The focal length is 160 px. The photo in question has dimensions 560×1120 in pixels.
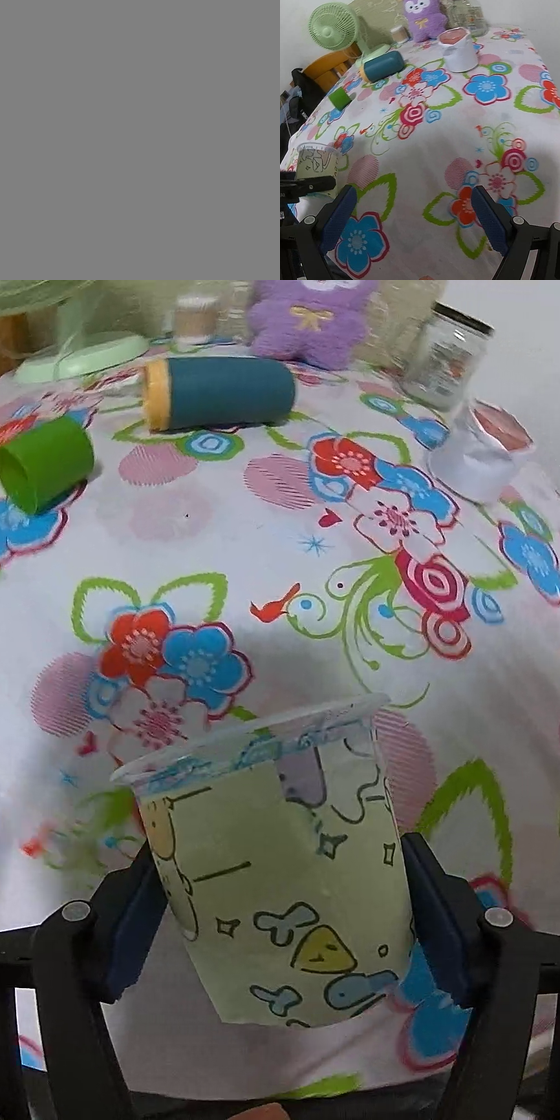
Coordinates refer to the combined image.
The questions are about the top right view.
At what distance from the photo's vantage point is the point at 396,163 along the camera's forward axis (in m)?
0.209

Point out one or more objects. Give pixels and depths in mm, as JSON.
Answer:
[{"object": "flowered tablecloth", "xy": [440, 135], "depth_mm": 209}, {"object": "white paper-wrapped cup", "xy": [458, 51], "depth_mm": 241}]

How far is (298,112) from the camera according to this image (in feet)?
2.847

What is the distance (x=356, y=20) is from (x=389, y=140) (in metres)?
0.482

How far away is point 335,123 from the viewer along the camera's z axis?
0.358 m

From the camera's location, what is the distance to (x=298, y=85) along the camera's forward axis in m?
0.806

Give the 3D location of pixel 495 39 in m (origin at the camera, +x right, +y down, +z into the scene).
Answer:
(0.206, -0.270, 0.327)

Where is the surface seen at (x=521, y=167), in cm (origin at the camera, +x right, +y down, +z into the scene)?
(10.8, 2.8, 14.2)

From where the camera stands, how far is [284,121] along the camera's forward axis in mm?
997

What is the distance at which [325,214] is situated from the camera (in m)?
0.069

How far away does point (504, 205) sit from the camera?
0.422 ft

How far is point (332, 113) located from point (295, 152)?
0.583 feet

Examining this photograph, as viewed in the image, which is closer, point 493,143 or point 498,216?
point 498,216

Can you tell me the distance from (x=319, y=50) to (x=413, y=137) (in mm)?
958

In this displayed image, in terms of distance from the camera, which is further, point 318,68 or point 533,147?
point 318,68

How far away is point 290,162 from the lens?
35.6cm

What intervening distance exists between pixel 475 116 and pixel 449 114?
40 millimetres

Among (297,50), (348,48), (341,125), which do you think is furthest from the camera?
(297,50)
